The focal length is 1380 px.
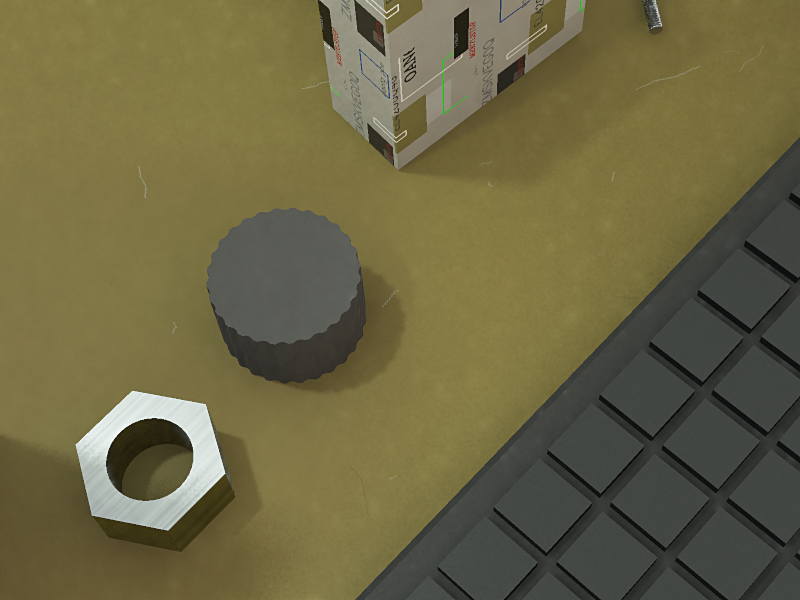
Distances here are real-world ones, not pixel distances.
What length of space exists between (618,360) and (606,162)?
0.068m

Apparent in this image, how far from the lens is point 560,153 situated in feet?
1.246

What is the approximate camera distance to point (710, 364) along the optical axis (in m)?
0.330

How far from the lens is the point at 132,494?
1.112 ft

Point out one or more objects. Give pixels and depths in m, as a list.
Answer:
- cap (288,294): 0.336 m

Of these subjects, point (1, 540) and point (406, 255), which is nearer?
point (1, 540)

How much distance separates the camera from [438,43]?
1.133 feet

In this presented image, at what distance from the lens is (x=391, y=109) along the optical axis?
0.354m

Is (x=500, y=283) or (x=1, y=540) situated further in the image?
(x=500, y=283)

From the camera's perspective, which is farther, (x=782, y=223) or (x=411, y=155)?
(x=411, y=155)

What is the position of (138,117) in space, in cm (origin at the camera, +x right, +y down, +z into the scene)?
(-7.4, -5.2, 39.1)

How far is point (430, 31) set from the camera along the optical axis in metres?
0.338

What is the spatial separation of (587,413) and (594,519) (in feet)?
0.083

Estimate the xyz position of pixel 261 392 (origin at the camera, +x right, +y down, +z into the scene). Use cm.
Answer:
(-3.5, 2.4, 35.0)

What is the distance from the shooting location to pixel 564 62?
39.4cm

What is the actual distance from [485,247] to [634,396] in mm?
63

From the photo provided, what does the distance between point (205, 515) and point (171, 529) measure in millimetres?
13

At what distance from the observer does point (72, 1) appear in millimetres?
411
